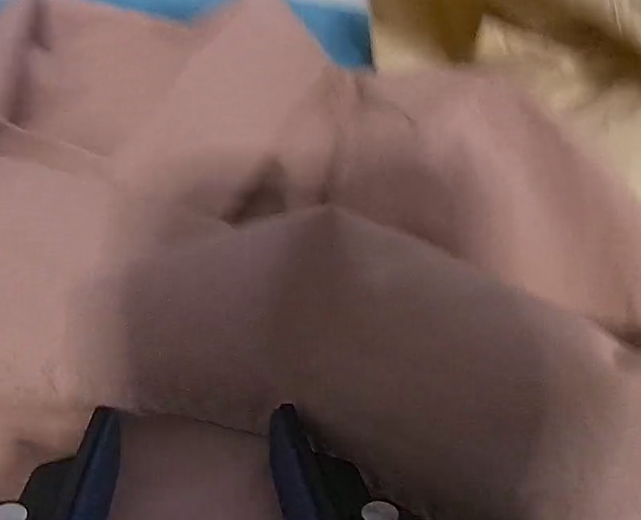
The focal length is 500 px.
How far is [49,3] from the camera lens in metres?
0.220

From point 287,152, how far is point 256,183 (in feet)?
0.056

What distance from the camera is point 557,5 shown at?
134 mm

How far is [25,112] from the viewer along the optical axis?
0.191 m

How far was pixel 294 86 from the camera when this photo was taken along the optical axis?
0.615ft

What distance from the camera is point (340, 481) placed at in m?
0.087

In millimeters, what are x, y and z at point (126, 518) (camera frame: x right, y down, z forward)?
(-40, 56, 91)

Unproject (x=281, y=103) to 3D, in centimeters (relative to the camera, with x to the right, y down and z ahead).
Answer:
(-1.3, -6.0, 18.3)

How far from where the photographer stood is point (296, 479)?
0.287ft

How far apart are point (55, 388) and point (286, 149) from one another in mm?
112

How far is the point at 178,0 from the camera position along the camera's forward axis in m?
0.262

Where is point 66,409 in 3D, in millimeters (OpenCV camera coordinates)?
(-62, 37, 108)

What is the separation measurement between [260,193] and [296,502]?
110 millimetres

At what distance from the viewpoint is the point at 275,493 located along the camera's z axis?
98mm

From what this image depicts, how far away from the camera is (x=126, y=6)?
0.270 meters
